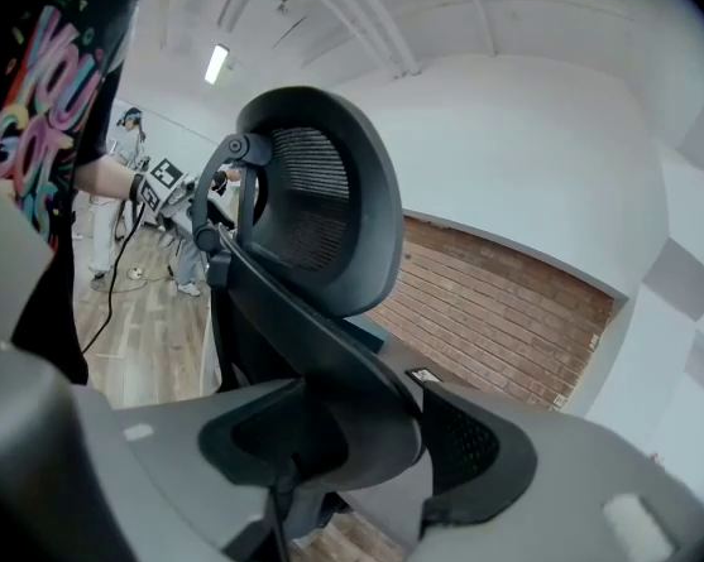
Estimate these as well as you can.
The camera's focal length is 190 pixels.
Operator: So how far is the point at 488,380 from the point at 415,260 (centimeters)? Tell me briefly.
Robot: 70.3 centimetres or so.
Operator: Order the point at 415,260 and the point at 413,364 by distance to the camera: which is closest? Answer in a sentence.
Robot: The point at 413,364 is closer to the camera.
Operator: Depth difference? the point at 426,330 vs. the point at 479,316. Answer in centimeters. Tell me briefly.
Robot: Roughly 14.1 centimetres.
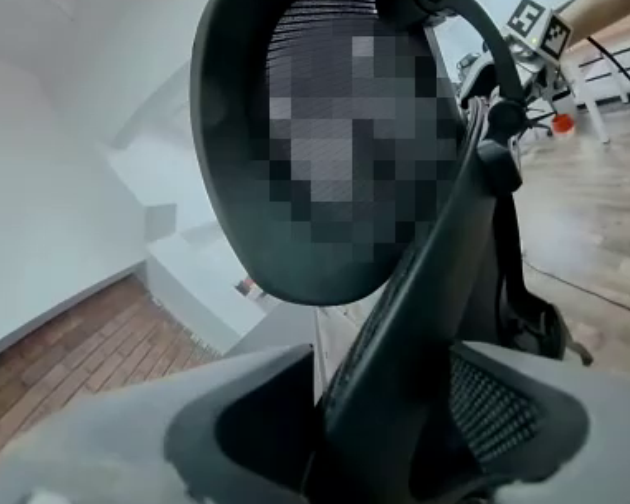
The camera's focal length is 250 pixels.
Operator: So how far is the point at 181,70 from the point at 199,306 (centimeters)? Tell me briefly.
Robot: 134.2 centimetres or so.
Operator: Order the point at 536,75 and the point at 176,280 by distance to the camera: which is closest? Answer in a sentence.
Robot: The point at 536,75 is closer to the camera.
